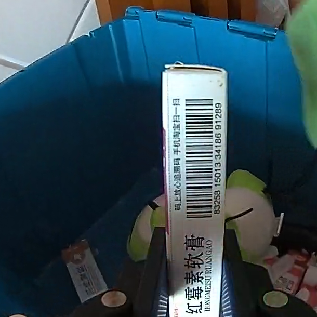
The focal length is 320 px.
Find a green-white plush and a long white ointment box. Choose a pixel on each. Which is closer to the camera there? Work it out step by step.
Green-white plush: at (244, 216), depth ≈ 32.2 cm
Long white ointment box: at (195, 169), depth ≈ 9.1 cm
Compare the depths: 9.1 < 32.2
Answer: long white ointment box
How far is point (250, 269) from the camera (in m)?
0.096
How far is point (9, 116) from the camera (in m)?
0.348
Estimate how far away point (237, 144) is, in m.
0.443
